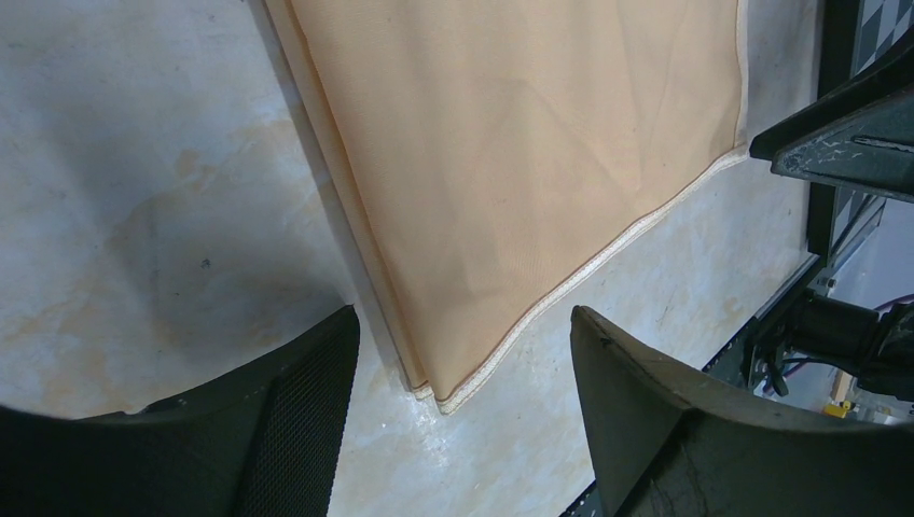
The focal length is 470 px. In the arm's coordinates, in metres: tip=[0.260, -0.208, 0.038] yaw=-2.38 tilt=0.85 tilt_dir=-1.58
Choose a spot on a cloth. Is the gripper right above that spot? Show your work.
Cloth: at (525, 121)
Spot straight below the gripper: (427, 299)
Gap right in the picture ≈ 0.047 m
Gap up in the picture ≈ 0.060 m
Picture right, in the arm's axes = (cos(yaw), sin(yaw)) = (cos(-2.38), sin(-2.38)) = (-0.724, -0.690)
Picture up, in the arm's axes = (-sin(yaw), cos(yaw)) = (0.690, -0.724)
Move = gap right · picture right + gap up · picture up = 0.047 · (-0.724, -0.690) + 0.060 · (0.690, -0.724) = (0.007, -0.076) m
New position = tip + move = (0.260, -0.208) + (0.007, -0.076) = (0.267, -0.284) m
Length of the move = √(0.007² + (-0.076)²) = 0.076 m
Lined up (within 0.02 m)? 0.076 ≥ 0.02, so no
